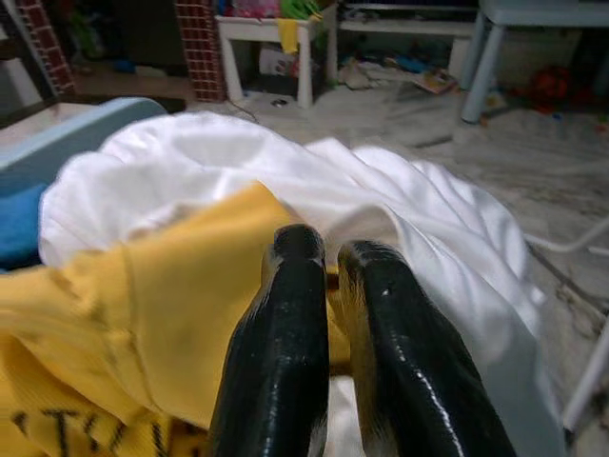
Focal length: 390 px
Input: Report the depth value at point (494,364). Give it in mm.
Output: about 136 millimetres
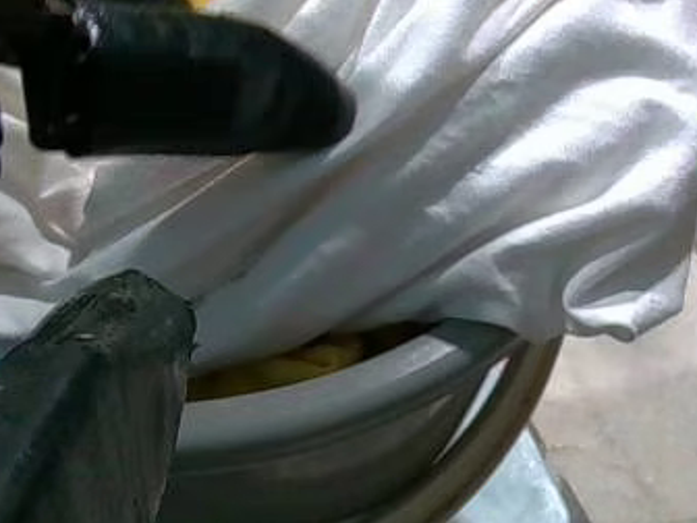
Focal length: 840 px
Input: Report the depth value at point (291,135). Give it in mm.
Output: about 199 millimetres
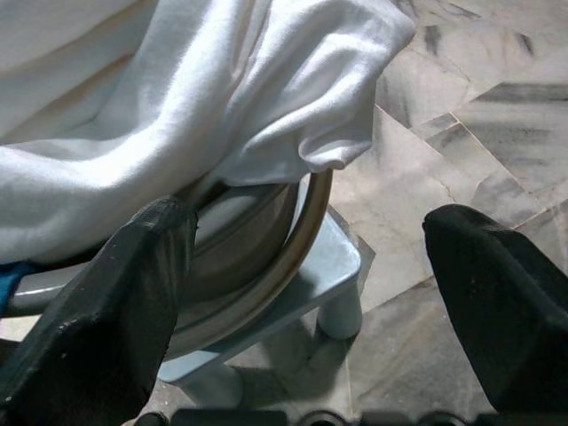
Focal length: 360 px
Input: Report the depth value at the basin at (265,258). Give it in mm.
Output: about 287 millimetres
